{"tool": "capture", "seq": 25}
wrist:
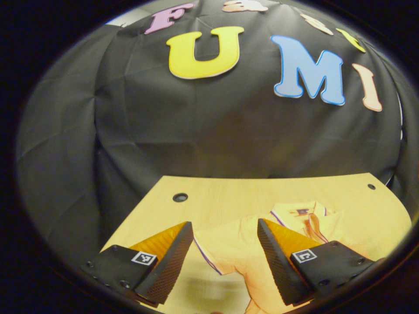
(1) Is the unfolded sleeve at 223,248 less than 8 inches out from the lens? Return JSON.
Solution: {"answer": false}
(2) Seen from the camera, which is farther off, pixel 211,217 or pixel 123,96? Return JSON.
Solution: {"answer": "pixel 123,96"}
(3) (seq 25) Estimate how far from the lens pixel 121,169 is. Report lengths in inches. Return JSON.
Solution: {"answer_in": 26.6}
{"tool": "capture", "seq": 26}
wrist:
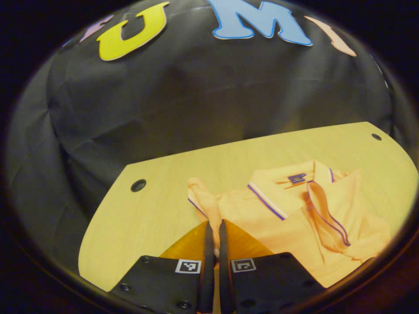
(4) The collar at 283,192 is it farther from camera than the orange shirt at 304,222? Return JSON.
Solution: {"answer": true}
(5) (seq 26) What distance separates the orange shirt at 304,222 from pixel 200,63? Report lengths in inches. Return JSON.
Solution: {"answer_in": 18.2}
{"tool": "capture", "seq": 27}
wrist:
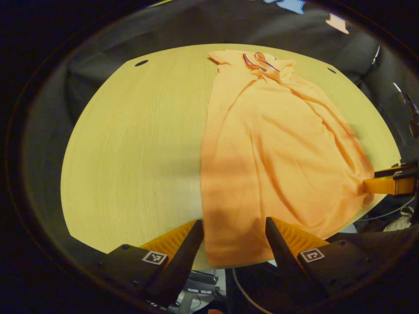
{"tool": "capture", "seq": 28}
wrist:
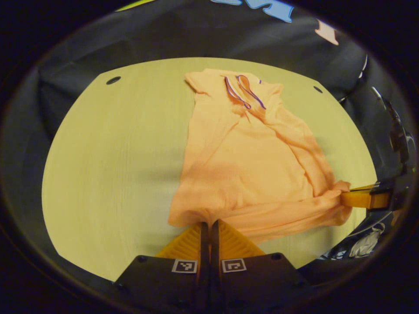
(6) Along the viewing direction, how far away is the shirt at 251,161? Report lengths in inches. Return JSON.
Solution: {"answer_in": 8.7}
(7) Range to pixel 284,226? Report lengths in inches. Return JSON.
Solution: {"answer_in": 6.4}
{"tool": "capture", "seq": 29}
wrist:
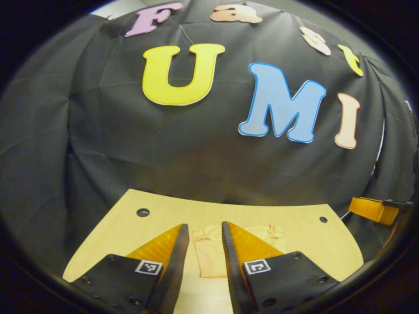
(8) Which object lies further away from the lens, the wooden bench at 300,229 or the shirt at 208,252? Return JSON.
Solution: {"answer": "wooden bench"}
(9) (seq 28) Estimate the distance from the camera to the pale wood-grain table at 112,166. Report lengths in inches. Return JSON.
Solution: {"answer_in": 7.8}
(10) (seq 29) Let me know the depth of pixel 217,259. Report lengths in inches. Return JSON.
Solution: {"answer_in": 14.3}
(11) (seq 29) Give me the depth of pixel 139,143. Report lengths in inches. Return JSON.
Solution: {"answer_in": 22.9}
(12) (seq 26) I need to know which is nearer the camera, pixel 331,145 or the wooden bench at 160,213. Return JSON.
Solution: {"answer": "wooden bench at 160,213"}
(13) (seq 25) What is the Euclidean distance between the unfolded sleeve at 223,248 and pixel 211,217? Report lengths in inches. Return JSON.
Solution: {"answer_in": 5.3}
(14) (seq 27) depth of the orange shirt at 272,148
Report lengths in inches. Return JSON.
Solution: {"answer_in": 7.2}
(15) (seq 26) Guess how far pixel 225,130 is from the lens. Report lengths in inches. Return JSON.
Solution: {"answer_in": 17.3}
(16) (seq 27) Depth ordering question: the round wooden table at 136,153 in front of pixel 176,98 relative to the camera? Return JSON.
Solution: {"answer": true}
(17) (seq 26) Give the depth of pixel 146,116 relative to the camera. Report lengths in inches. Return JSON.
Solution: {"answer_in": 16.1}
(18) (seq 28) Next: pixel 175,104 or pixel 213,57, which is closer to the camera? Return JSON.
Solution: {"answer": "pixel 175,104"}
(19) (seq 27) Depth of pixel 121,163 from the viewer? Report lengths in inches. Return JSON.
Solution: {"answer_in": 7.5}
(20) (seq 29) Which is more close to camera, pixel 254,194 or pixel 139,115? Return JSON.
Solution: {"answer": "pixel 139,115"}
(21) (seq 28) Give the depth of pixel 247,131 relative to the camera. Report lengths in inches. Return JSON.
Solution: {"answer_in": 9.9}
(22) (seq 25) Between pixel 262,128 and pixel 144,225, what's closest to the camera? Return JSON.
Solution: {"answer": "pixel 144,225"}
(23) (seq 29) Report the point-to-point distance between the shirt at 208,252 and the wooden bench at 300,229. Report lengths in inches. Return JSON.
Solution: {"answer_in": 17.8}
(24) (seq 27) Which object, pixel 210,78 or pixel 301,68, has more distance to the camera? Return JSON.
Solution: {"answer": "pixel 301,68"}
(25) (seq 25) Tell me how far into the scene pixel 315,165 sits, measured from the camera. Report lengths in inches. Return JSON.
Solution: {"answer_in": 19.7}
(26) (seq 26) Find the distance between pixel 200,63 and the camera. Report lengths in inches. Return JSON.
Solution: {"answer_in": 12.4}
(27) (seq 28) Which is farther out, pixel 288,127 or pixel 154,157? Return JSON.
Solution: {"answer": "pixel 288,127"}
